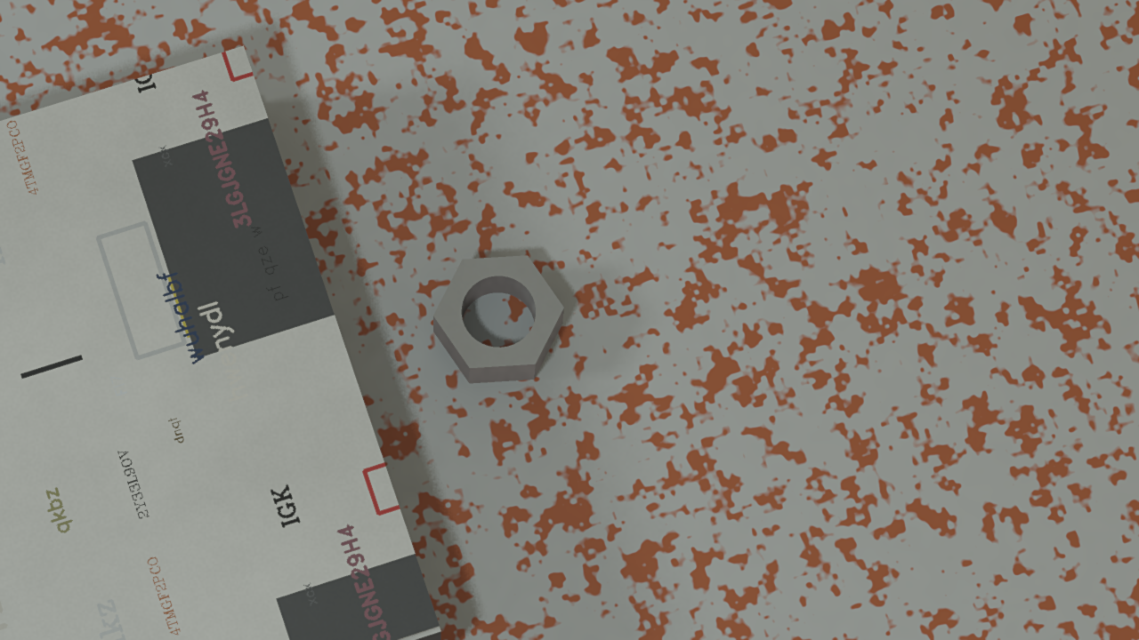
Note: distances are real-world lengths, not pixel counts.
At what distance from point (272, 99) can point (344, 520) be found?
0.380ft

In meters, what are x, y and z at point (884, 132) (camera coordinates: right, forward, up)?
(0.073, 1.054, 0.044)

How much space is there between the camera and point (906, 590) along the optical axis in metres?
1.024

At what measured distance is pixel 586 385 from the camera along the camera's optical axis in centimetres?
103.5

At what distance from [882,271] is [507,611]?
0.118 metres

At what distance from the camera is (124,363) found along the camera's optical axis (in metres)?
0.997

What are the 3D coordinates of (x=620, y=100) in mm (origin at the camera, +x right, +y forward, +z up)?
(12, 1054, 51)

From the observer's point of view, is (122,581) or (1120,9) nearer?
(122,581)

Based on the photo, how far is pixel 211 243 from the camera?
1.005m

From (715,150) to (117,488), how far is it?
16.5 centimetres

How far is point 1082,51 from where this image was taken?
3.480ft

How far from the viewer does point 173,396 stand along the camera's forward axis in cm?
99.5

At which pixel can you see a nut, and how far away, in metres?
[506, 281], 1.031 metres

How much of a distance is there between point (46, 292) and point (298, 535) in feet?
0.257

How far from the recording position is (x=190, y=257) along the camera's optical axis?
100.4cm

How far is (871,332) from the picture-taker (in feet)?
3.414

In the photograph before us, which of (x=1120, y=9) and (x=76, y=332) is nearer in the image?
(x=76, y=332)
